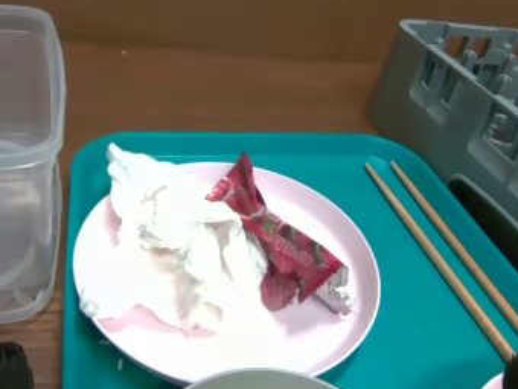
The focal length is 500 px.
<question>Report the depth value at the crumpled white paper napkin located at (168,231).</question>
<answer>The depth is 29.6 centimeters.</answer>
<question>the small red sauce packet less than 40 centimeters from the end effector fingertips
Reply YES or NO.</question>
<answer>YES.</answer>
<question>Is the crumpled white paper napkin left or right of the gripper, and by how much?</question>
<answer>Something like 6.0 centimeters left.</answer>
